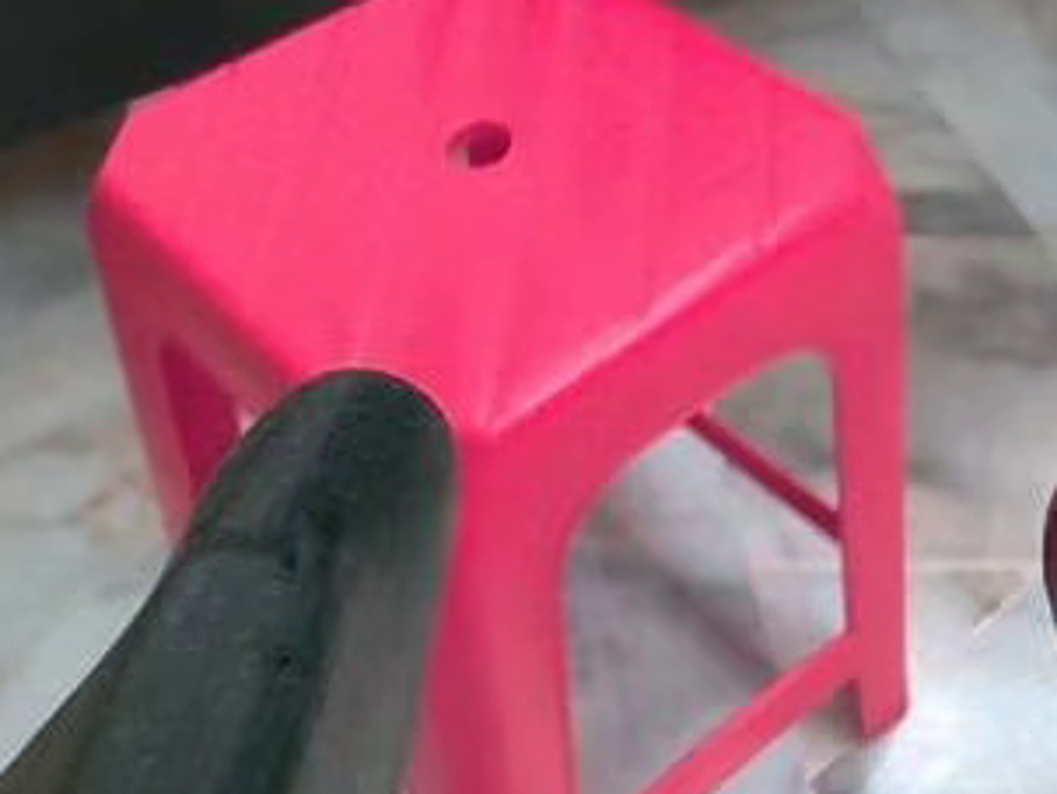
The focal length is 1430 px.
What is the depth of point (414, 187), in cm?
60.4
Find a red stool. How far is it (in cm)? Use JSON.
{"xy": [509, 190], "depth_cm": 59.9}
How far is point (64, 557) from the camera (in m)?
1.05
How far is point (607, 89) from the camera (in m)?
0.64
